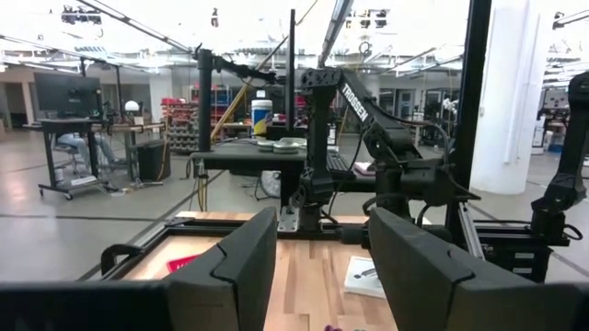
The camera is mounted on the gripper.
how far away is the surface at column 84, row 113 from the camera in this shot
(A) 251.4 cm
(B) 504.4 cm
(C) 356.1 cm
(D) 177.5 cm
C
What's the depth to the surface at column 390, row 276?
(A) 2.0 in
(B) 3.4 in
B
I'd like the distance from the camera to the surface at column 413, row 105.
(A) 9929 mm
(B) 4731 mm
B
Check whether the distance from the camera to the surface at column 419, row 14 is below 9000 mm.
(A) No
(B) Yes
B
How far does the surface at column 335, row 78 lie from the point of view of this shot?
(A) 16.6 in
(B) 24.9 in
B
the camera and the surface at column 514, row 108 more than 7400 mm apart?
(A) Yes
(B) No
B
